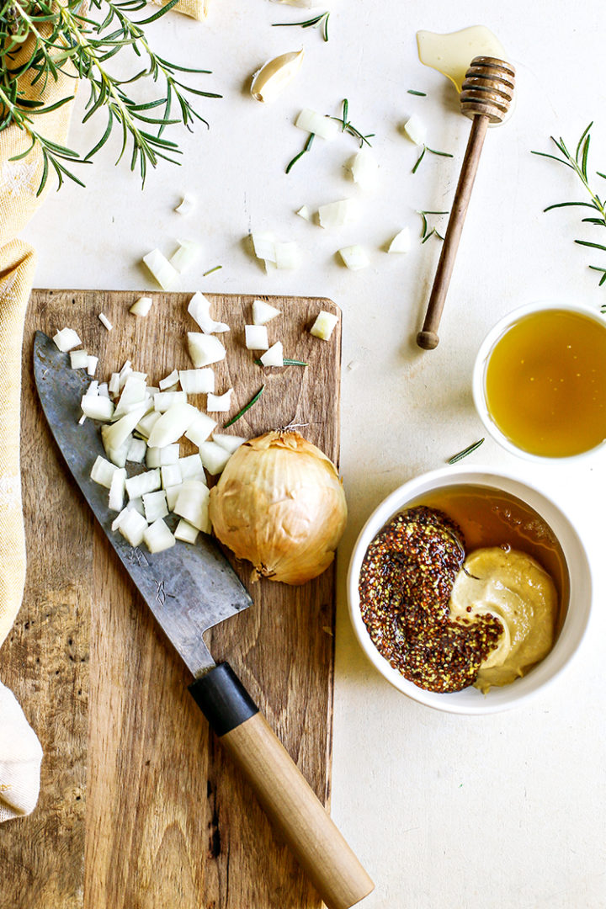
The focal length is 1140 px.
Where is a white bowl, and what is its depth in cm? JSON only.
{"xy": [572, 608], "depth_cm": 58.2}
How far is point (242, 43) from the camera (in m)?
0.630
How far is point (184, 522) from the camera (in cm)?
60.2
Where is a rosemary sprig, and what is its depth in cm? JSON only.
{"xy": [310, 23], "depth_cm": 61.9}
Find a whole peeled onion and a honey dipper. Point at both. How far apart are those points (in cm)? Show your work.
Whole peeled onion: pixel (280, 507), depth ≈ 57.7 cm
Honey dipper: pixel (482, 111), depth ≈ 60.4 cm
Offset across the image ≈ 23.5 cm
Depth offset = 60.4 - 57.7 = 2.7 cm
Straight-line distance = √(offset across the image² + depth offset²) = √(23.5² + 2.7²) = 23.7 cm
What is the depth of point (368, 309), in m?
0.630
